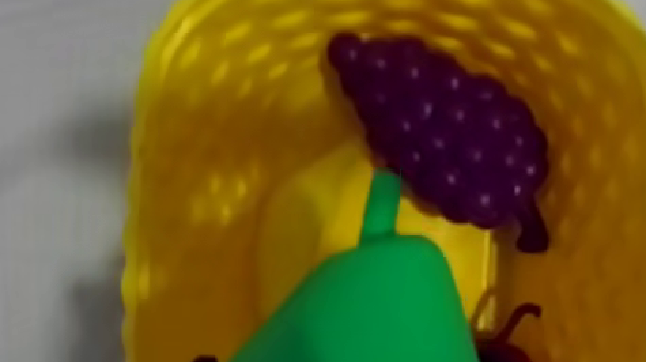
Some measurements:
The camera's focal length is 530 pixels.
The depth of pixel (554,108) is 21.9 cm.
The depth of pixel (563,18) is 19.0 cm.
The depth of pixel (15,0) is 32.4 cm.
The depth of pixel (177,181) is 20.9 cm.
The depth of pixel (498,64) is 22.9 cm.
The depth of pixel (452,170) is 23.6 cm.
